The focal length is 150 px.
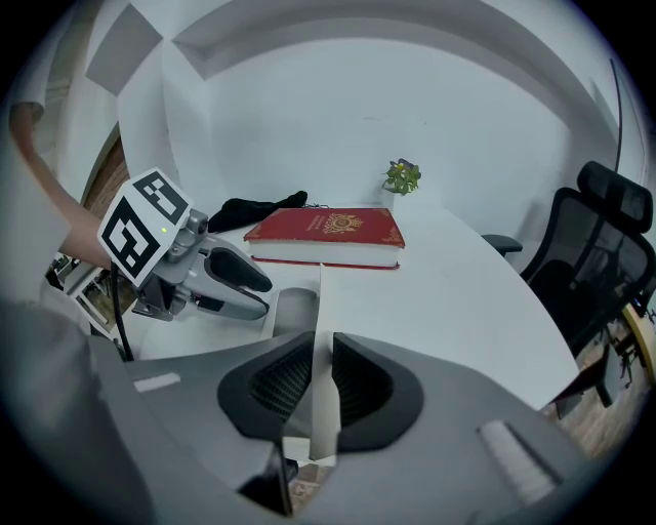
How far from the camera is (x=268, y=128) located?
0.398 meters

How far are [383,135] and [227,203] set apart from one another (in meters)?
0.557

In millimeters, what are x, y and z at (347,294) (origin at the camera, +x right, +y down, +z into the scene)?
(30, 49, 209)

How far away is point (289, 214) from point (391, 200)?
288 mm

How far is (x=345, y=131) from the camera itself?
388mm

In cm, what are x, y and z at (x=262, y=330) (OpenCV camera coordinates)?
(-7.3, 8.3, 16.4)

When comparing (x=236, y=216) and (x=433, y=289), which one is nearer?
(x=433, y=289)

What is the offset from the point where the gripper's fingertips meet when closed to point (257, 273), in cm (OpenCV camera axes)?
(-8.9, -3.4, 10.1)

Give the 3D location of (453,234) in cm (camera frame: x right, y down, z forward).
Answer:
(31.8, -6.3, 32.0)

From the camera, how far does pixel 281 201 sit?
0.516 meters

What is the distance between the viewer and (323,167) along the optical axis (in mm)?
464

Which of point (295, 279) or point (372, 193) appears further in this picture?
point (372, 193)

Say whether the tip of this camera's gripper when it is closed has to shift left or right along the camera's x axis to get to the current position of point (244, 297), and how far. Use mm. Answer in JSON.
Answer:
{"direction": "left", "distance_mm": 82}

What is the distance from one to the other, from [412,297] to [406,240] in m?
0.160

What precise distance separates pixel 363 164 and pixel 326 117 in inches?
7.30

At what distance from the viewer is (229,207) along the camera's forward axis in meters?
0.451

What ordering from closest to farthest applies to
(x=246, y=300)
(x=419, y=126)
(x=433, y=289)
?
1. (x=246, y=300)
2. (x=433, y=289)
3. (x=419, y=126)

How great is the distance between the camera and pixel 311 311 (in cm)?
18.8

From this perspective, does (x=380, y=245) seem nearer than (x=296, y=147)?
Yes

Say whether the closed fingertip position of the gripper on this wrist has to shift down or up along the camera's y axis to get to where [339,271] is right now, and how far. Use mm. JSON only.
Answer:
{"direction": "up", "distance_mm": 34}

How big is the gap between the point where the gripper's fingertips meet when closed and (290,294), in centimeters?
11.1

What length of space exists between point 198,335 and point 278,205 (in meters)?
0.421

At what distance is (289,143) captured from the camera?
0.425 metres

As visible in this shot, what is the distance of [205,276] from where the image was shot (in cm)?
13.4

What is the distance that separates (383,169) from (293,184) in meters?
0.308

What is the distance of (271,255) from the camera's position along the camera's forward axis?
0.896ft

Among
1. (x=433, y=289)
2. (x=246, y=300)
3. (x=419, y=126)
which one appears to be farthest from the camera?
(x=419, y=126)
